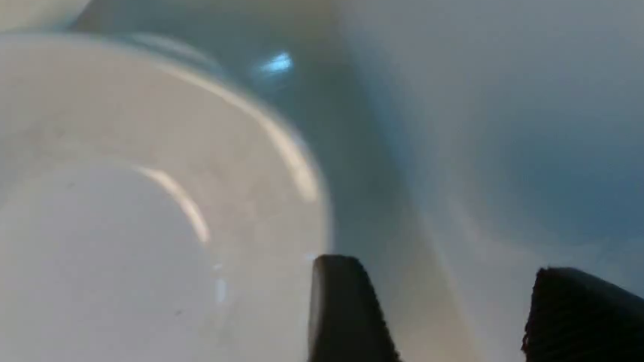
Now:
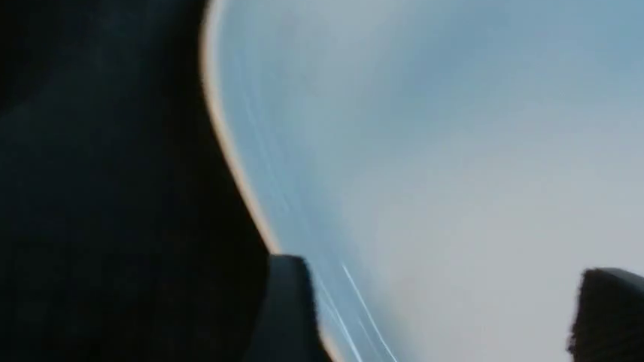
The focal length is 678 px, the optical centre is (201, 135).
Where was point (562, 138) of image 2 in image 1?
out of view
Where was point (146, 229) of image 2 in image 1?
out of view
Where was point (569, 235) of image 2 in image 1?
out of view
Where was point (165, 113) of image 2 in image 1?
out of view
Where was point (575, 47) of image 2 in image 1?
out of view
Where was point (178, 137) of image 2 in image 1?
out of view
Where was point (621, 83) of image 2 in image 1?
out of view
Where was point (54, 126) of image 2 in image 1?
out of view
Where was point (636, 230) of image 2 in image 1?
out of view
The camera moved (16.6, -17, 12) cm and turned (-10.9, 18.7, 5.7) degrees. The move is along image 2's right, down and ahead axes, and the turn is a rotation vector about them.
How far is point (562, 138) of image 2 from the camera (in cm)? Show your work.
In image 1: out of view, so can't triangulate
Estimated depth ≈ 19.3 cm
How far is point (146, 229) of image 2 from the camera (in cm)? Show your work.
In image 1: out of view, so can't triangulate
Estimated depth ≈ 15.9 cm
